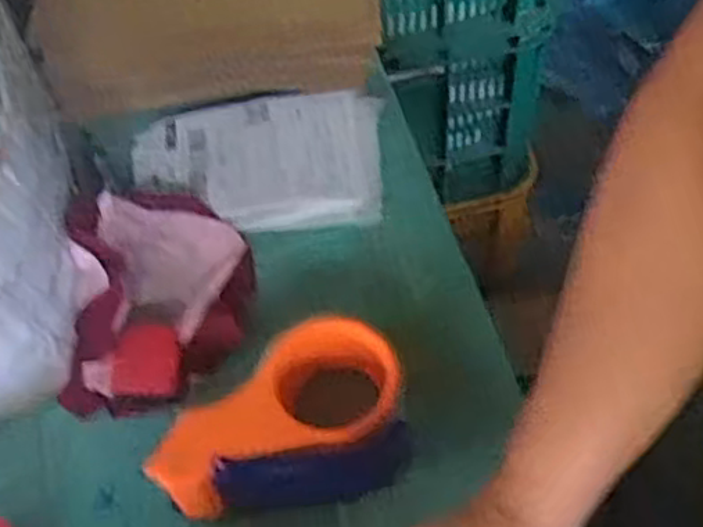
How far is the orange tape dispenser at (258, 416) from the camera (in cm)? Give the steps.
Endpoints: (147, 457), (407, 457)
True span ≈ 15.9 cm
Apparent span = 407 - 147 = 260 px
Focal length ≈ 890 px
Distance from the camera = focal length × true span / apparent span = 890 × 15.9 / 260 = 54.4 cm
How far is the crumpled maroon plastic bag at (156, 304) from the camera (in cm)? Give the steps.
Endpoints: (141, 191), (141, 412)
True span ≈ 15.3 cm
Apparent span = 412 - 191 = 221 px
Distance from the camera = focal length × true span / apparent span = 890 × 15.3 / 221 = 61.6 cm
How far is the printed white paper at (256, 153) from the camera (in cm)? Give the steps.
Endpoints: (132, 172), (381, 156)
True span ≈ 19.1 cm
Apparent span = √((381 - 132)² + (172 - 156)²) = 250 px
Distance from the camera = focal length × true span / apparent span = 890 × 19.1 / 250 = 68.0 cm
